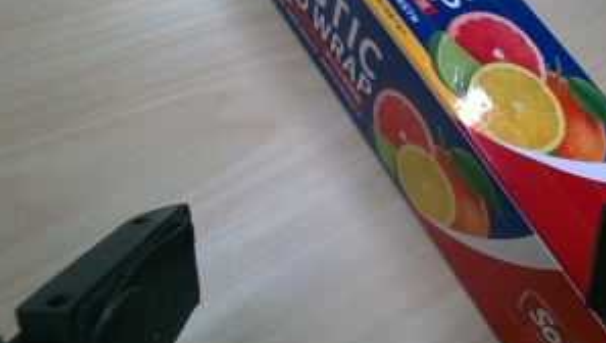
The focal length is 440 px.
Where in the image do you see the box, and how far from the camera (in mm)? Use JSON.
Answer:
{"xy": [488, 154], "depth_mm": 119}

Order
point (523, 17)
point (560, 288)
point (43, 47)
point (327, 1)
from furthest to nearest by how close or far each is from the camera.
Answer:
point (43, 47), point (327, 1), point (523, 17), point (560, 288)

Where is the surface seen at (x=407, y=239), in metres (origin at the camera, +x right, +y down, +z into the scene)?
(0.039, 0.025, 0.160)

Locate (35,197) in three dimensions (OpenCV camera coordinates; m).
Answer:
(-0.088, 0.009, 0.157)

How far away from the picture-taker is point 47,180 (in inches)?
6.27

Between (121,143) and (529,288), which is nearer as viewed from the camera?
(529,288)

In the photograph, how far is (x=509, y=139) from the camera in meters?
0.121

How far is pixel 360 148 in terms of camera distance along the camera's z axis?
0.175 meters

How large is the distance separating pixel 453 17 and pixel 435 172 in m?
0.049

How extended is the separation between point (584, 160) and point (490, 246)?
0.037 meters

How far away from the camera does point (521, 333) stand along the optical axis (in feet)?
0.437

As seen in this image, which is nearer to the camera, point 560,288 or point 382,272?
point 560,288

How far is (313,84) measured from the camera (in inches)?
7.31

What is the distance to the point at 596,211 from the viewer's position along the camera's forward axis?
105 mm

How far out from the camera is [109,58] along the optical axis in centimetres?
18.2

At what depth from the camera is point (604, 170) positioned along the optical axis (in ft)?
0.385

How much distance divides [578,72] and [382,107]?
0.063 m

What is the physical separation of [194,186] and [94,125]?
43 mm
